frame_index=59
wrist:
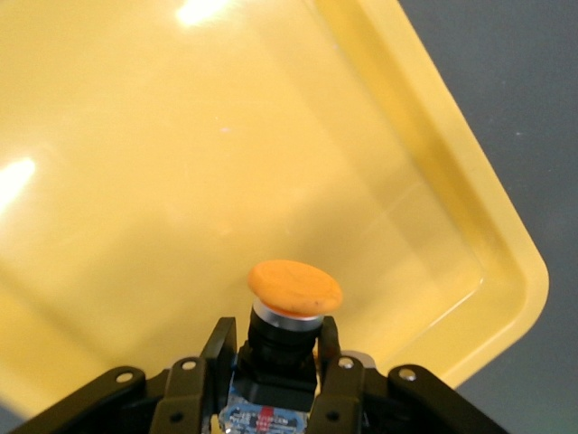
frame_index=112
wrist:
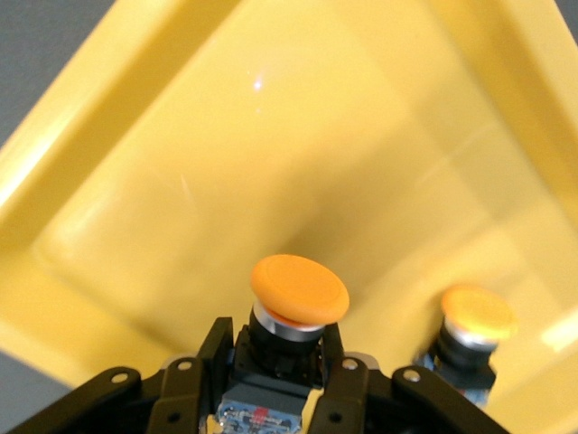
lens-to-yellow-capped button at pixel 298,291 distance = 12.2 cm.
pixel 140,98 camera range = 14.6 cm.
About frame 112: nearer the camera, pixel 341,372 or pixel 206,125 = Pixel 341,372.
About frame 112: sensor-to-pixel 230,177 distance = 16.7 cm.
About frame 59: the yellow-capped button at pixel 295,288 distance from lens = 13.8 cm.
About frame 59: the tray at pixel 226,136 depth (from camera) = 18.2 cm.
